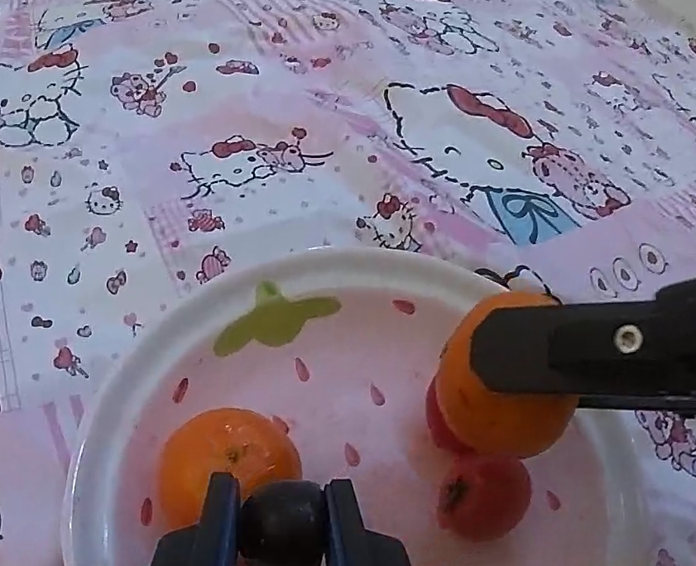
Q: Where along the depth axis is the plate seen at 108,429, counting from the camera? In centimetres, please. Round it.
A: 14 cm.
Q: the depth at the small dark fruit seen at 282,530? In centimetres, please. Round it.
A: 10 cm.
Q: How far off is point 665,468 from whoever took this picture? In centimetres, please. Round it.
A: 19 cm.
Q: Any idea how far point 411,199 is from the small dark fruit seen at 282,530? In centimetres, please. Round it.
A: 16 cm.
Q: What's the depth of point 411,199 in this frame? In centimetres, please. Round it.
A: 22 cm.
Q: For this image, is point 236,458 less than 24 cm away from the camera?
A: Yes.
